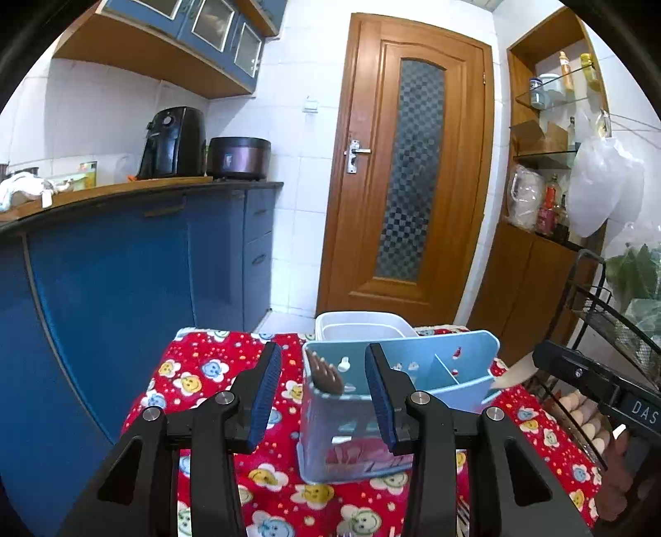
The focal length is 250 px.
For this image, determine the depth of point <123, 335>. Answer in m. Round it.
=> It's 0.42 m away.
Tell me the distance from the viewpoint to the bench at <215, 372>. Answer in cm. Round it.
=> Around 31 cm.
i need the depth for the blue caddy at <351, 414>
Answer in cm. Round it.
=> 15 cm or so.
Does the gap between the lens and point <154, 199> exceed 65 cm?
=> No.
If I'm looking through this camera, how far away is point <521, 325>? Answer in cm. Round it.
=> 80 cm.
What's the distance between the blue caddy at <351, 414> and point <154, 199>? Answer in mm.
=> Looks like 578 mm.
